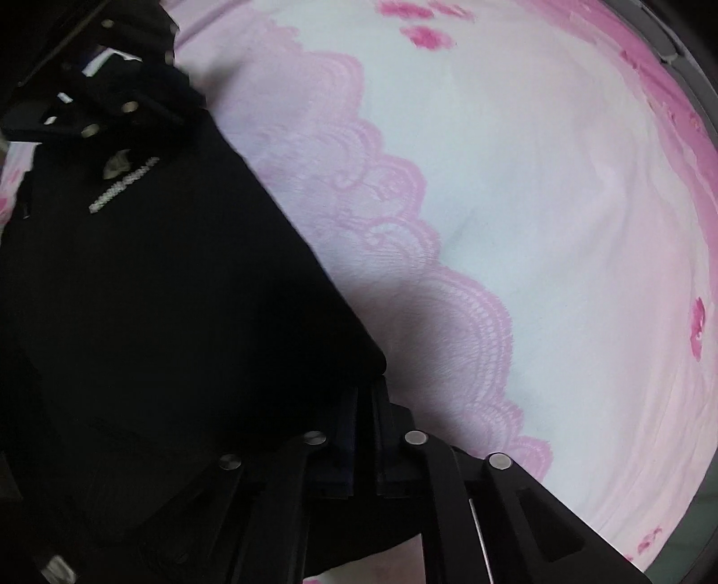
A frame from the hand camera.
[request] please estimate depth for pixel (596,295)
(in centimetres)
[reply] approx. 10.9 centimetres
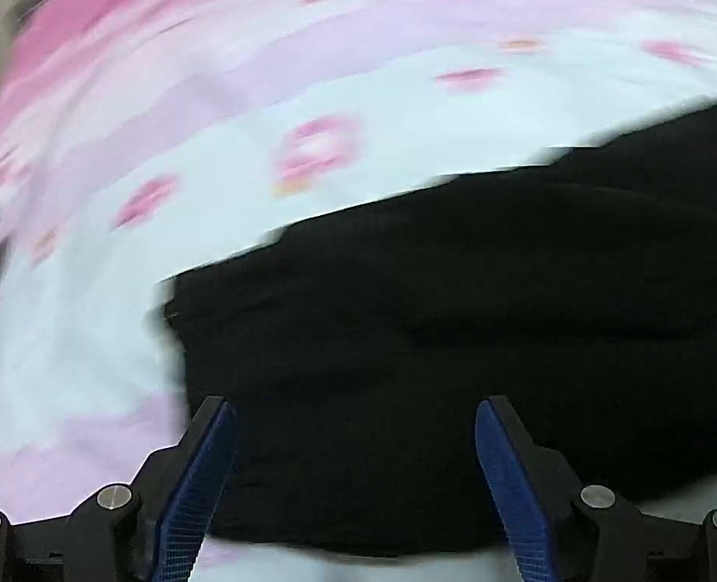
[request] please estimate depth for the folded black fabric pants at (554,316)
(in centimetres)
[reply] approx. 23.3 centimetres
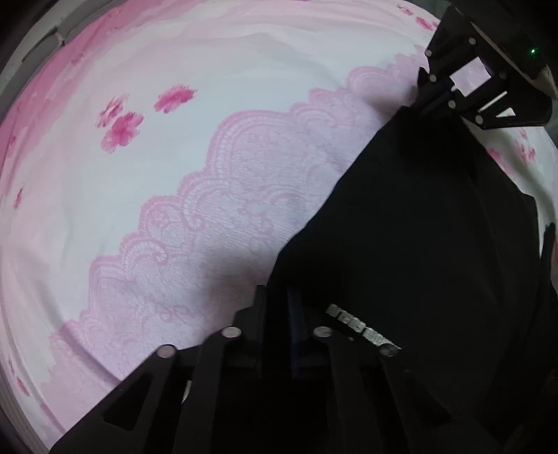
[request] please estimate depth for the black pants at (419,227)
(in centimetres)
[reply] approx. 12.3 centimetres
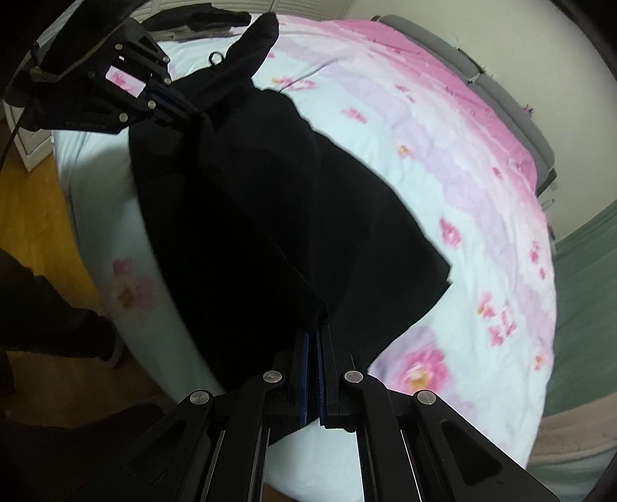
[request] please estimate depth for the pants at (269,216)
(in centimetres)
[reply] approx. 20.3 centimetres
